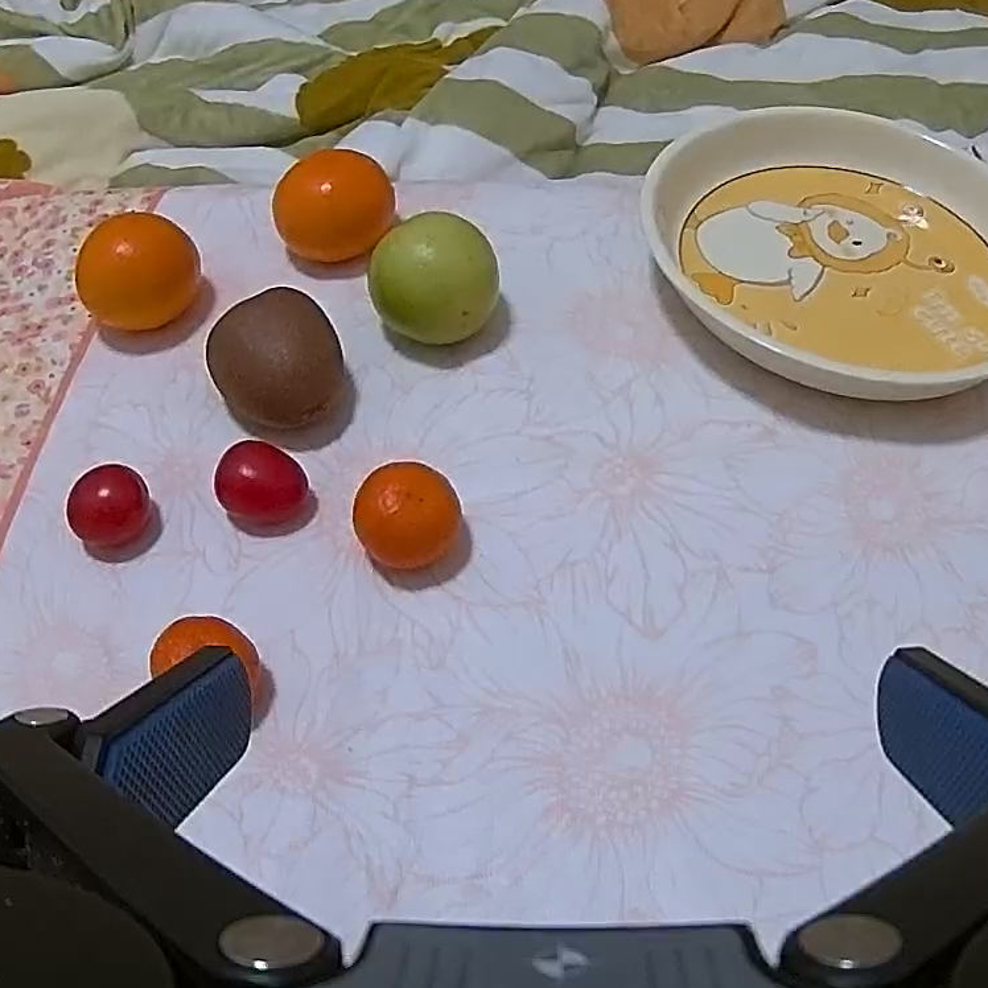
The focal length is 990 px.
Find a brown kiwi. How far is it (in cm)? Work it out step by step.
Pixel: (275, 358)
Edges: (218, 390), (334, 332)
Apparent size = √((334 - 218)² + (390 - 332)²) = 130 px
Actual size ≈ 5.2 cm
Depth = focal length · actual size / apparent size = 990 · 5.2 / 130 = 39.6 cm
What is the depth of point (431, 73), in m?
0.865
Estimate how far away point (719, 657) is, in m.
0.323
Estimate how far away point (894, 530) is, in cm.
35.6
